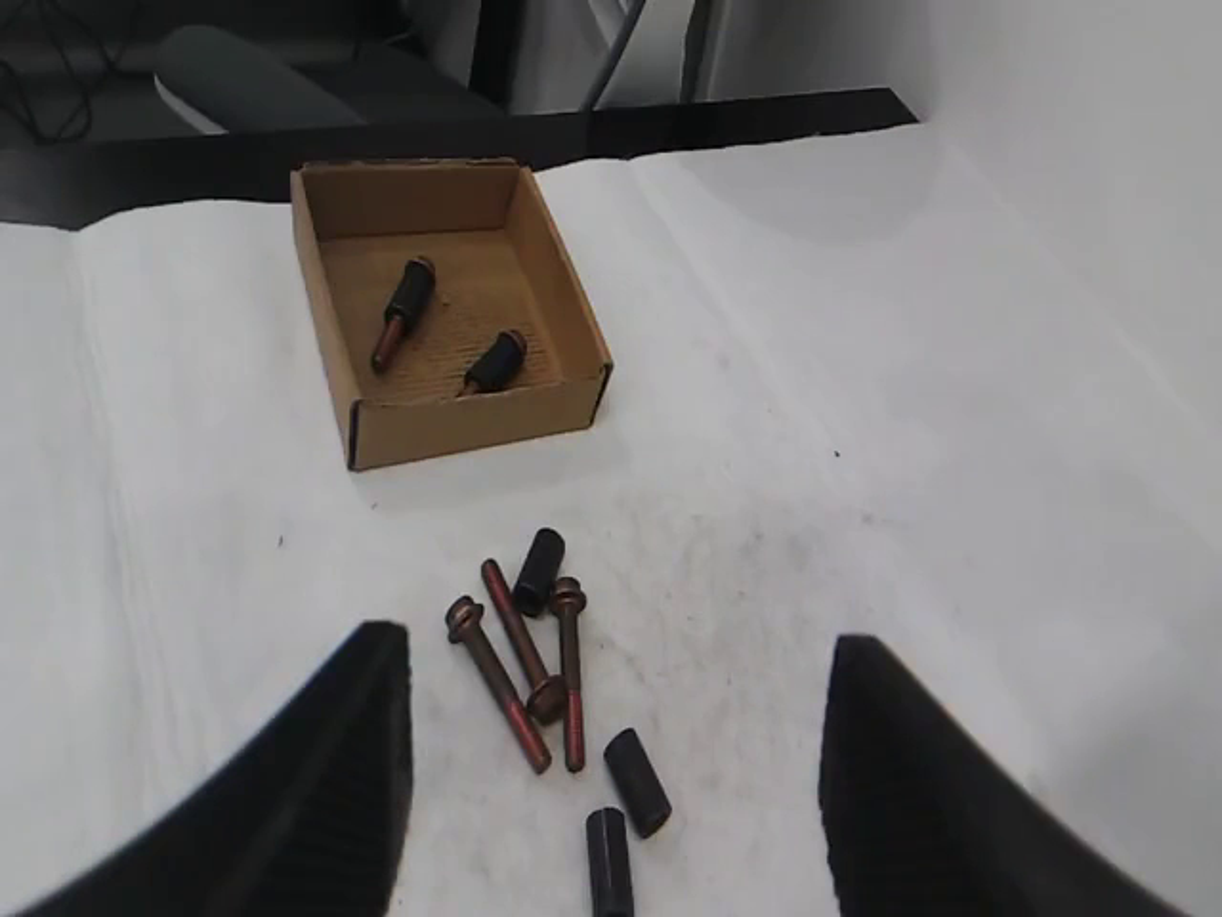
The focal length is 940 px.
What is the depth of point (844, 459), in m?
0.520
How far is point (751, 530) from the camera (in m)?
0.471
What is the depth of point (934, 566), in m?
0.487
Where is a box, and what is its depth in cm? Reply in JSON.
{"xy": [449, 425], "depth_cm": 43.4}
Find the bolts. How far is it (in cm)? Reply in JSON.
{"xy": [520, 652], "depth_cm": 38.7}
